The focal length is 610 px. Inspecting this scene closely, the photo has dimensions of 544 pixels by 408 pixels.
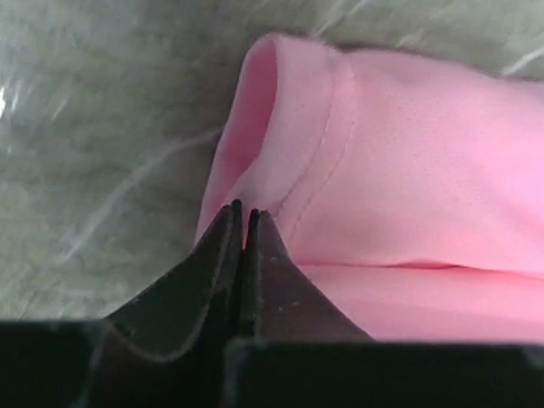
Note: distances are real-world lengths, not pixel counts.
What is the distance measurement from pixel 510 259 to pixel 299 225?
0.073 meters

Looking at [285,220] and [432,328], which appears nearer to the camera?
[285,220]

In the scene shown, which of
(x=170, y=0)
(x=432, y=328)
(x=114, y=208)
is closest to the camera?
(x=170, y=0)

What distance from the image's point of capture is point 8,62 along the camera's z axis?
136 millimetres

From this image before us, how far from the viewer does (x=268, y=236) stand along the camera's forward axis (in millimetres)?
121

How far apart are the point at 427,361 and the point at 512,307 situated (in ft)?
0.624

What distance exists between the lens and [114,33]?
13.9cm

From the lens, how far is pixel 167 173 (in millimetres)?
160

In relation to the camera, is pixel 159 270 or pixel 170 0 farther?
pixel 159 270

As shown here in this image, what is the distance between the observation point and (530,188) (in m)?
0.184

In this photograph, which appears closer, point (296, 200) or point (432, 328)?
point (296, 200)

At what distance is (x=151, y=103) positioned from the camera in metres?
0.150

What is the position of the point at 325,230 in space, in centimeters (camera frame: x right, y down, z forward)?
(1.5, 0.7, 17.4)

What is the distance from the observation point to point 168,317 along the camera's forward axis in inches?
3.22

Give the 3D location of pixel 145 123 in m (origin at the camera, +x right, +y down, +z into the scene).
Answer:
(-0.032, -0.020, 0.152)

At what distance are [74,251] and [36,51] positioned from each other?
0.055 meters

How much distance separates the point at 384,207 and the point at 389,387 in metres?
0.144

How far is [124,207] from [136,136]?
0.067 ft

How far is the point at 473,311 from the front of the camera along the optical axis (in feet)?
0.663

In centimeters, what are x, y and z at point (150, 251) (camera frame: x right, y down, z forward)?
(-3.4, 1.3, 17.0)

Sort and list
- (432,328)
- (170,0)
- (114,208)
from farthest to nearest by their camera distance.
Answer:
(432,328)
(114,208)
(170,0)

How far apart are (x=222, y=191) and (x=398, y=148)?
1.98 inches

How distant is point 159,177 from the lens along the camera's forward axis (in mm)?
160
